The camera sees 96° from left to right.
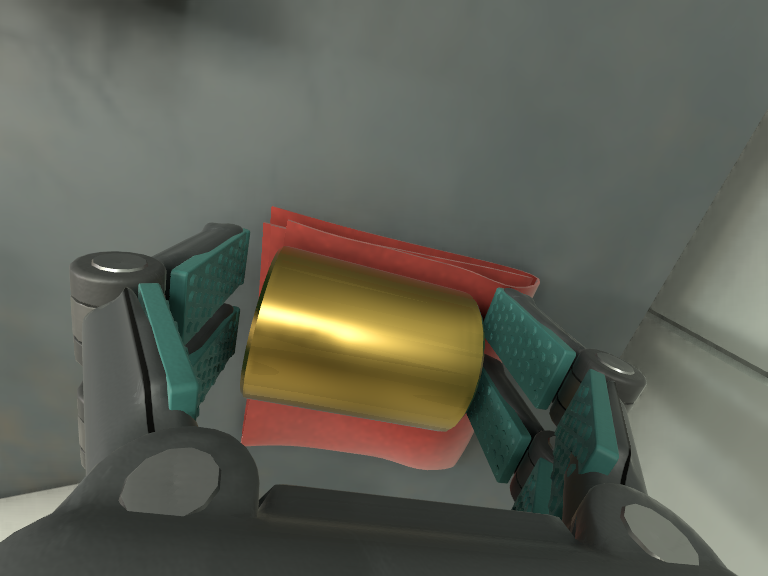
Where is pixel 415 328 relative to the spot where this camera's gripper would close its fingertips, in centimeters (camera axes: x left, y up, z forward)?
(-1.8, 0.1, -0.8)

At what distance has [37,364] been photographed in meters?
0.172

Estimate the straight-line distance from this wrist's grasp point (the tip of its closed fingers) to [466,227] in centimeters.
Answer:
7.3

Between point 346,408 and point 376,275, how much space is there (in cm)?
4.9

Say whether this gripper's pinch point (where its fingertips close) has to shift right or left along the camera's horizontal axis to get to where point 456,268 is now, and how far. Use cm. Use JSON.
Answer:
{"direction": "right", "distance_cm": 4.0}

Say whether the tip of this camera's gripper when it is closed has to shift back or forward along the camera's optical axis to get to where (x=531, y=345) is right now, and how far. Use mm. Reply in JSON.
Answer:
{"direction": "back", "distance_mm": 20}

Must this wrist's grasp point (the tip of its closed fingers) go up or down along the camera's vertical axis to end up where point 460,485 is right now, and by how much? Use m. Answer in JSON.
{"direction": "down", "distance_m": 0.114}

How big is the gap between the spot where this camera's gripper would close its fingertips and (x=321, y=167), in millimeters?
73

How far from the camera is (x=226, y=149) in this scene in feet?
0.470

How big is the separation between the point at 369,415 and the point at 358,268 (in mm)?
54

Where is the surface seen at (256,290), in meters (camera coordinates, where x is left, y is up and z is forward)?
(0.061, -0.001, 0.167)

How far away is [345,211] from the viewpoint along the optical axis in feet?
0.513

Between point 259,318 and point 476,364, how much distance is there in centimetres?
7.5

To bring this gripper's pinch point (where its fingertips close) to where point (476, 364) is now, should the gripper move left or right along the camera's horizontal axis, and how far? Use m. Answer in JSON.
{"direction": "right", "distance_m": 0.039}

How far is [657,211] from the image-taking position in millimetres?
169

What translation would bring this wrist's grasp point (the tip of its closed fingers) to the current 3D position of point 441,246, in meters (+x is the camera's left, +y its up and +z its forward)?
(-0.034, 0.035, 0.038)

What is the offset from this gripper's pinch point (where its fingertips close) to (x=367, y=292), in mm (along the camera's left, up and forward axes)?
(-1, 14, -6)

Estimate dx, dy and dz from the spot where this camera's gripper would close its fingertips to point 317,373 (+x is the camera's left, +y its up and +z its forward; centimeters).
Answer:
(1.5, -1.2, -1.5)

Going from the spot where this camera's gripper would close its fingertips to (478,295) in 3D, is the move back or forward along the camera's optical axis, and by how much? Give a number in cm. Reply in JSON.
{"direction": "forward", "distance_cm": 3.5}

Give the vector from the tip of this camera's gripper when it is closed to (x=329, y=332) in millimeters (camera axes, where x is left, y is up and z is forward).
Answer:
(11, 1, -15)
